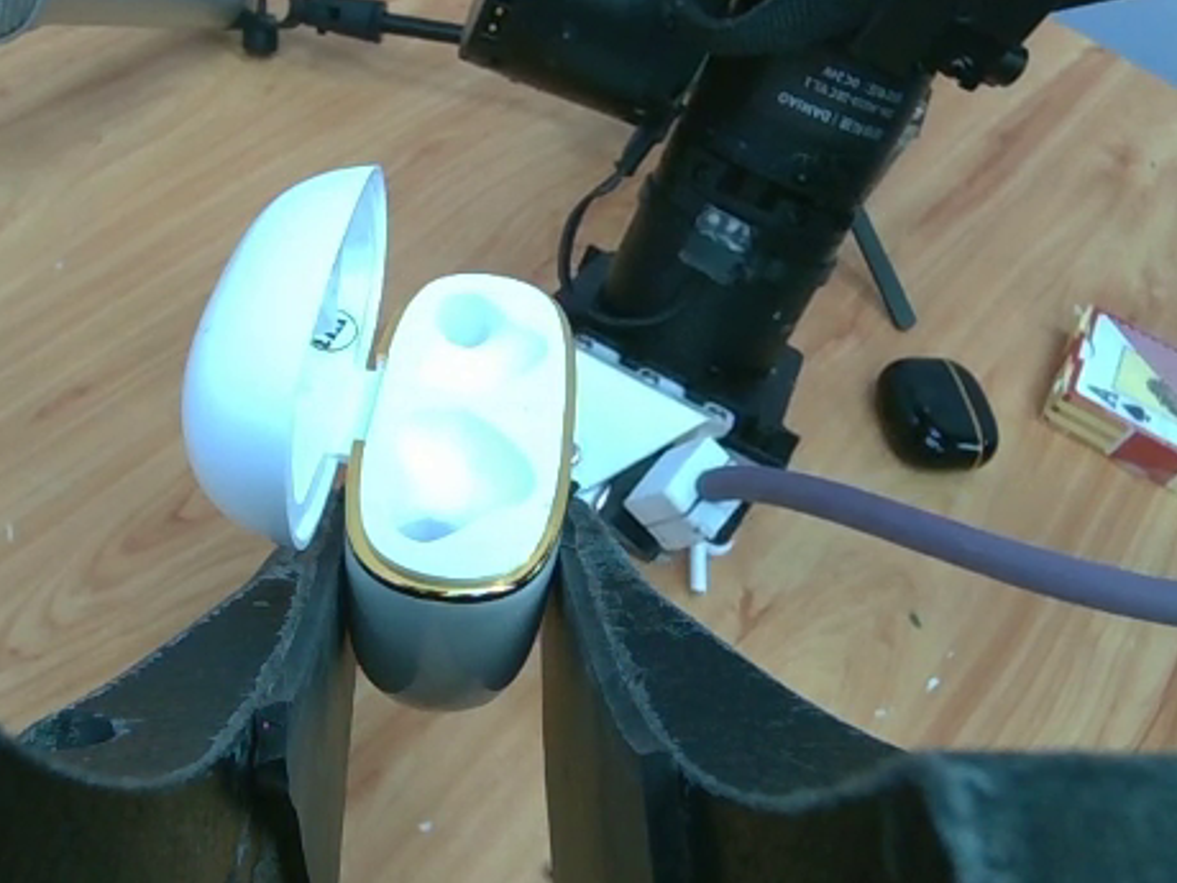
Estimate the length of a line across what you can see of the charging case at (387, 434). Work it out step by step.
True size: about 4.2 cm
Opposite edges: (210, 302), (554, 559)
Apparent size = sqrt((554 - 210)^2 + (559 - 302)^2) = 429 px
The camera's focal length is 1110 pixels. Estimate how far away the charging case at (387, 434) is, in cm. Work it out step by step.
Depth = focal length * true size / apparent size = 1110 * 4.2 / 429 = 10.9 cm
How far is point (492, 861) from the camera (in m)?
0.344
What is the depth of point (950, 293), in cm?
53.5
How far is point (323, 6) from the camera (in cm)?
53.6
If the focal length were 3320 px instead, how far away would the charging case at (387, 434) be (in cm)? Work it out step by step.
Depth = focal length * true size / apparent size = 3320 * 4.2 / 429 = 32.5 cm
